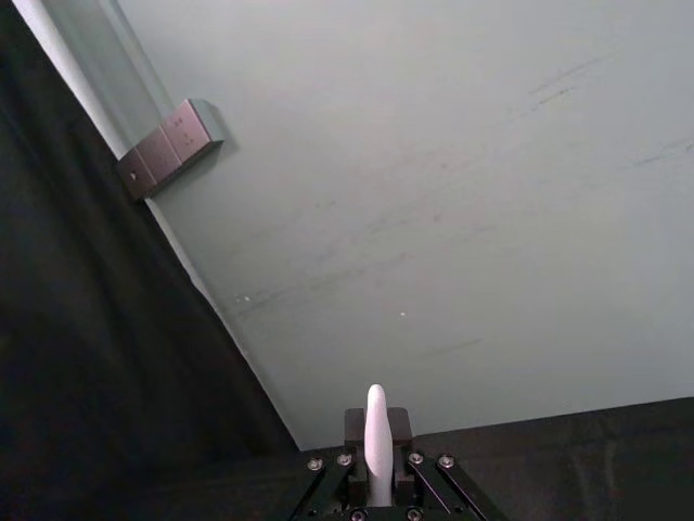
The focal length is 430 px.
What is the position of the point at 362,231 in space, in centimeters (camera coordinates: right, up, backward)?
(2.9, 5.3, -76.3)

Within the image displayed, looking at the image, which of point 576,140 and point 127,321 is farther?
point 127,321

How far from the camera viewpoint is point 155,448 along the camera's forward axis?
2.872 ft

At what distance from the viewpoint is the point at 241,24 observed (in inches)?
28.54

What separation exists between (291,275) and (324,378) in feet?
0.786

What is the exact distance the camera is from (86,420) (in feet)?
2.681

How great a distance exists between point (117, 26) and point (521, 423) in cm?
96.2

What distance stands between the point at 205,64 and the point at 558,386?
843mm

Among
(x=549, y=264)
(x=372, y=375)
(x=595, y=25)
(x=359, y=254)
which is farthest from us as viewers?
(x=372, y=375)

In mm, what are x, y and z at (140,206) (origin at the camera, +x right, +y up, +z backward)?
(-446, 118, -920)

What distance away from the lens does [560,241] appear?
0.638 metres

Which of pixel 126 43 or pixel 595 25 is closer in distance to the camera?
pixel 595 25

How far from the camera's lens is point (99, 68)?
876mm

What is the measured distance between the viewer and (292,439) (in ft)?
3.259

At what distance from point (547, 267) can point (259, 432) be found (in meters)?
0.693

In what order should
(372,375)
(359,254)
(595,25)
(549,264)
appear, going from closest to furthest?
(595,25) < (549,264) < (359,254) < (372,375)

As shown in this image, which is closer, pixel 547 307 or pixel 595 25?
pixel 595 25

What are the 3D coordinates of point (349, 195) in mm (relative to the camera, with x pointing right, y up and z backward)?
(6, 115, -751)

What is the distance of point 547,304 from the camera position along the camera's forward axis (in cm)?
67.7

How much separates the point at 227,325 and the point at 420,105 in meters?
0.637

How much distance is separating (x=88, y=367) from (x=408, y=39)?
2.723 feet

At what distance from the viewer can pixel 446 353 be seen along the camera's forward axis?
2.556 feet

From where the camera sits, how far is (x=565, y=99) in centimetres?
57.4
